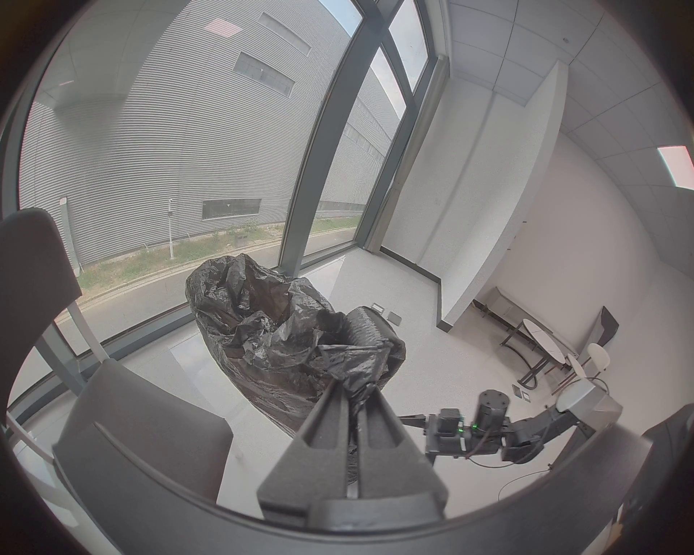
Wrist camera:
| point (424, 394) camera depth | 98.3 cm |
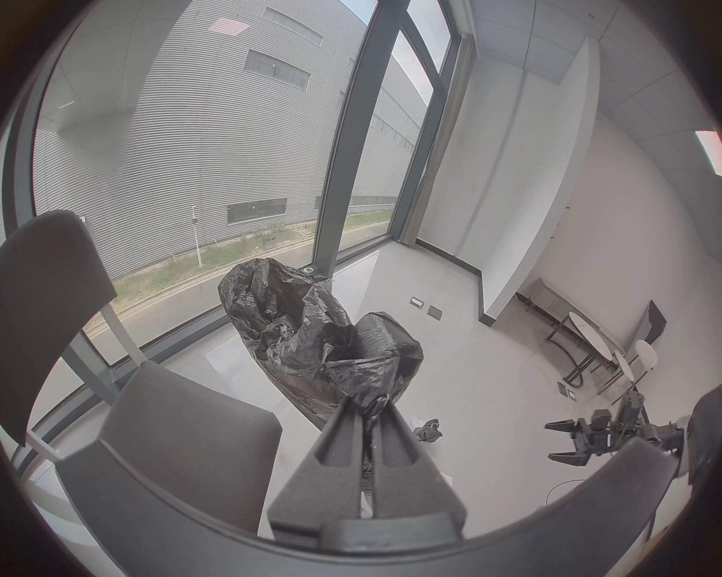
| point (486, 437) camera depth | 74.0 cm |
